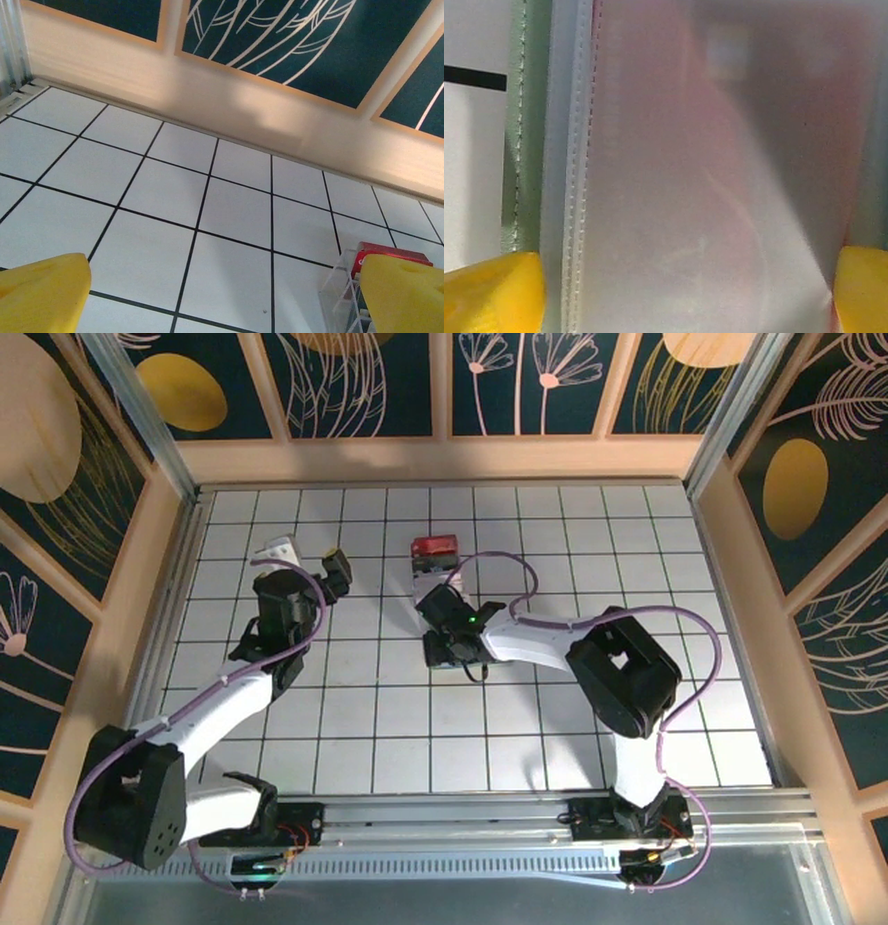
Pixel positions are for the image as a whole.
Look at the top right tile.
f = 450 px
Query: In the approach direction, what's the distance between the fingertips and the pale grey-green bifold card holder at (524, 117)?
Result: About 1.8 cm.
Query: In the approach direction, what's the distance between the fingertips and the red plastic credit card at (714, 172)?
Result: About 0.6 cm.
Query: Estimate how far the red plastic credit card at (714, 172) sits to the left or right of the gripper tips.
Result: 0.5 cm right.
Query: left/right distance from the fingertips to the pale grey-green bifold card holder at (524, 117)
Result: 3.5 cm left.
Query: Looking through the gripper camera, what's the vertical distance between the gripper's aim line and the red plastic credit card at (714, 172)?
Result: 2.1 cm up.
